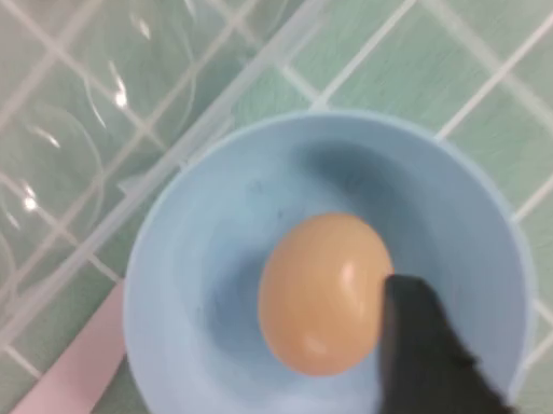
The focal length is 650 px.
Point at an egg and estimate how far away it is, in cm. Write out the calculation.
Location: (320, 299)
Edge pixels: (307, 374), (338, 213)
Apparent size = sqrt((338 - 307)**2 + (374 - 213)**2) = 164 px
Real size ~ 4.9 cm
Distance from the camera = focal length * real size / apparent size = 650 * 4.9 / 164 = 19.4 cm
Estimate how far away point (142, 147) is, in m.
0.227
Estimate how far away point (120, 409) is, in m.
0.242
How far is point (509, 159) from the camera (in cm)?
22.1
